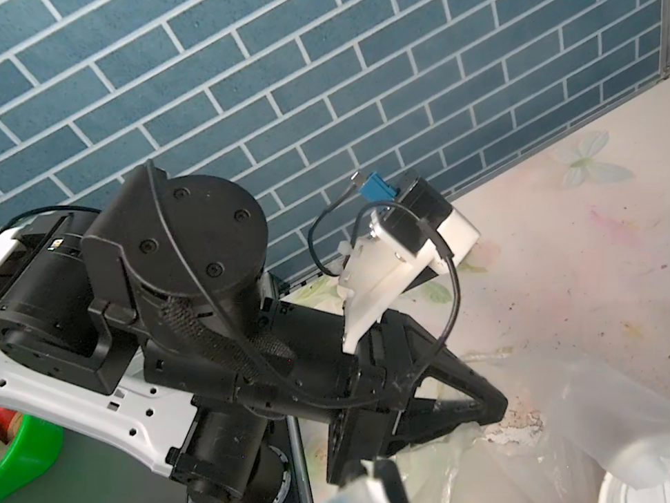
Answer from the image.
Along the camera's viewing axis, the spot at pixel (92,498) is 25 inches out.
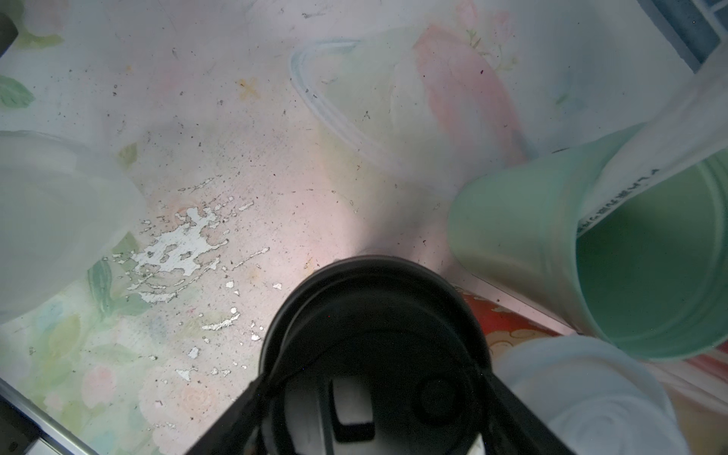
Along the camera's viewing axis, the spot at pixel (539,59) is 11 inches out.
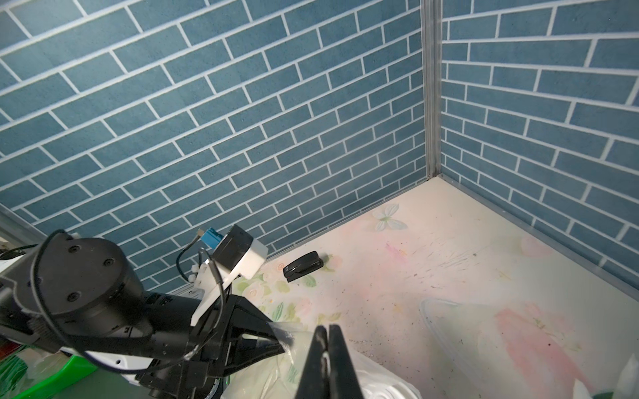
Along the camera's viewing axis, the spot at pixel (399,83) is 23 inches out.
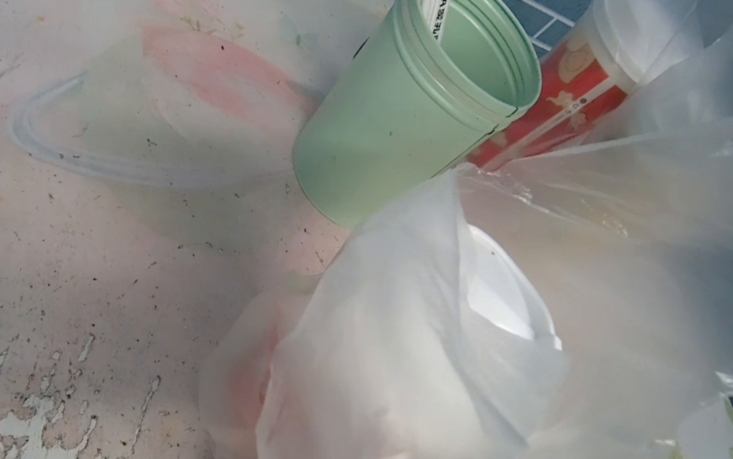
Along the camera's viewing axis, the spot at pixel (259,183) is 14 inches out.
